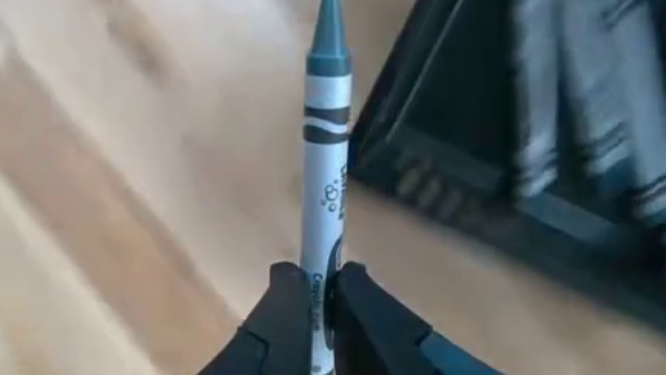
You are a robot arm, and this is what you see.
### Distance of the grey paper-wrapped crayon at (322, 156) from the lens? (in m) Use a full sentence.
Looking through the camera, the grey paper-wrapped crayon at (322, 156) is about 0.091 m away.

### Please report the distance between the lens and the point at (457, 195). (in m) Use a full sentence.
From the lens, the point at (457, 195) is about 0.186 m away.

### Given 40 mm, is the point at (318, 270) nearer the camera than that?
No.

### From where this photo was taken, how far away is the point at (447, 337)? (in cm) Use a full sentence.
The estimated depth of the point at (447, 337) from the camera is 20.1 cm.

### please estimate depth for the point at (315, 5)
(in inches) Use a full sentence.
Looking through the camera, the point at (315, 5) is about 6.9 in away.

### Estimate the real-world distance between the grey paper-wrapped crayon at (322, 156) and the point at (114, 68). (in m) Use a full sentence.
The Euclidean distance from the grey paper-wrapped crayon at (322, 156) to the point at (114, 68) measures 0.125 m.

